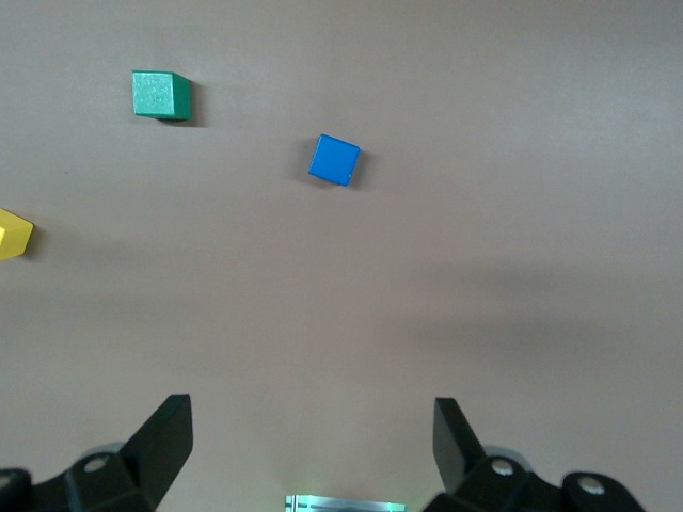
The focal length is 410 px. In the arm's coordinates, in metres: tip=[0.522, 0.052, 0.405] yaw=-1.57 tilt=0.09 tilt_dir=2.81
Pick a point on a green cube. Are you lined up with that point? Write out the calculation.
Green cube: pixel (160, 91)
Spot straight below the gripper: (342, 240)
Offset right in the picture ≈ -0.207 m
Offset up in the picture ≈ 0.187 m
Picture right, in the arm's axes = (cos(yaw), sin(yaw)) = (cos(-1.57), sin(-1.57)) = (0.001, -1.000)
Picture up, in the arm's axes = (-sin(yaw), cos(yaw)) = (1.000, 0.001)
Move = offset right × picture right + offset up × picture up = -0.207 × (0.001, -1.000) + 0.187 × (1.000, 0.001) = (0.187, 0.207) m
Goal = tip + move = (0.522, 0.052) + (0.187, 0.207) = (0.709, 0.259) m
Distance to move = √(0.187² + 0.207²) = 0.279 m
Lined up (within 0.02 m)? 0.279 ≥ 0.02, so no
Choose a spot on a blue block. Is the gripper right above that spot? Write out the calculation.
Blue block: pixel (335, 157)
Spot straight below the gripper: (342, 240)
Offset right in the picture ≈ -0.005 m
Offset up in the picture ≈ 0.109 m
Picture right, in the arm's axes = (cos(yaw), sin(yaw)) = (cos(-1.57), sin(-1.57)) = (0.001, -1.000)
Picture up, in the arm's axes = (-sin(yaw), cos(yaw)) = (1.000, 0.001)
Move = offset right × picture right + offset up × picture up = -0.005 × (0.001, -1.000) + 0.109 × (1.000, 0.001) = (0.109, 0.005) m
Goal = tip + move = (0.522, 0.052) + (0.109, 0.005) = (0.631, 0.057) m
Distance to move = √(0.109² + 0.005²) = 0.109 m
Lined up (within 0.02 m)? 0.109 ≥ 0.02, so no
